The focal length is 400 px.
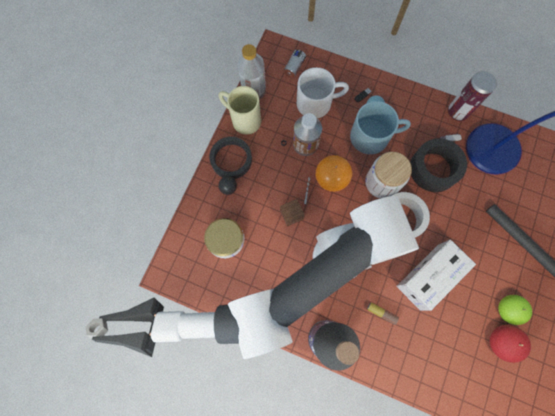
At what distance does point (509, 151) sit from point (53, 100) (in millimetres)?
1753

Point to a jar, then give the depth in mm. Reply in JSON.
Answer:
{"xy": [388, 175], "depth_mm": 837}

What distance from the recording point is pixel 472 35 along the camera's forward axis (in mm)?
1813

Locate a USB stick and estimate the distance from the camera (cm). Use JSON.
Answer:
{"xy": [362, 95], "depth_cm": 98.5}

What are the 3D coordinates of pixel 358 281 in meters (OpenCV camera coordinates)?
(0.176, 0.161, 0.882)

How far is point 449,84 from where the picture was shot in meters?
1.755

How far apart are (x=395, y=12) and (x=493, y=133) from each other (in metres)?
1.158

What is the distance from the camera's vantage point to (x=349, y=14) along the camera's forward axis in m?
1.849

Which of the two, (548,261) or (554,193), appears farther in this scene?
(554,193)

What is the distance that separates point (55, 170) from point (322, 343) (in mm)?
1479

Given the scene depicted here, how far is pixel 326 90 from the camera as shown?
0.980m

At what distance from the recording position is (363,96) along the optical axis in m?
0.984

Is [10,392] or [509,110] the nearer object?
[10,392]

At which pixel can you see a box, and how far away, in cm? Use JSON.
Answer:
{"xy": [436, 275], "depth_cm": 81.5}

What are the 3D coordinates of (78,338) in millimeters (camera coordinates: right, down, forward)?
(-743, 486, 1512)

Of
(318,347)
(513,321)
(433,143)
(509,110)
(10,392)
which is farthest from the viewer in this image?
(509,110)

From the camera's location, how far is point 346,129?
97.1 centimetres

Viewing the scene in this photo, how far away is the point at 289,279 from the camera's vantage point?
661 mm

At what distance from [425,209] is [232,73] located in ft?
3.960

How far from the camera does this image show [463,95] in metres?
0.895
